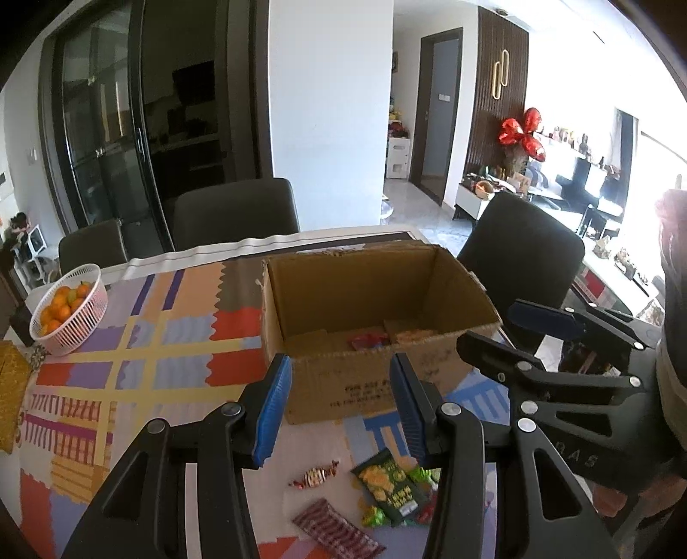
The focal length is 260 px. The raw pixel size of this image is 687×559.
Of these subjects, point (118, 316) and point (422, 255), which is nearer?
point (422, 255)

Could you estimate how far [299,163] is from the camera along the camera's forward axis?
3.989 ft

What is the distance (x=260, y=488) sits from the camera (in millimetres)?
230

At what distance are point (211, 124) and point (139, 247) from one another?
205.3 cm

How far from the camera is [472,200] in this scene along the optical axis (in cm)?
203.5

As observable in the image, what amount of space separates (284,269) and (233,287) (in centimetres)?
23.2

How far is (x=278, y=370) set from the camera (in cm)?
10.1

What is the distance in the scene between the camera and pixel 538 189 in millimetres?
2404

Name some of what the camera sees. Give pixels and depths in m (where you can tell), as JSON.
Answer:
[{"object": "yellow mat", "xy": [11, 396]}, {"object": "green packet", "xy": [389, 484], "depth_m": 0.228}, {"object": "wrapped candy", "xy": [314, 473], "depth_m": 0.238}, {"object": "dark red striped packet", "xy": [337, 533]}, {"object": "open cardboard box", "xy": [374, 379], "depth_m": 0.240}]

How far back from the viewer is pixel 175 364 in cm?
34.9

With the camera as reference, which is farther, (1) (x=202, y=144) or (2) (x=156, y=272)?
(1) (x=202, y=144)

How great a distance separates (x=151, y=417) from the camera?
0.275m

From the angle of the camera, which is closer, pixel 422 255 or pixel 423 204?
pixel 422 255

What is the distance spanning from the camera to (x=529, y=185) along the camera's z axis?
198.0 centimetres

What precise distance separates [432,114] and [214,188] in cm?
327.0

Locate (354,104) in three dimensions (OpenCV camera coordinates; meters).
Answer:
(0.070, -0.924, 1.059)

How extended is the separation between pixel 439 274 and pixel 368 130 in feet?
3.764

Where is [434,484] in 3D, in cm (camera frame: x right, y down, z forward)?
(10.3, 21.1, 22.0)
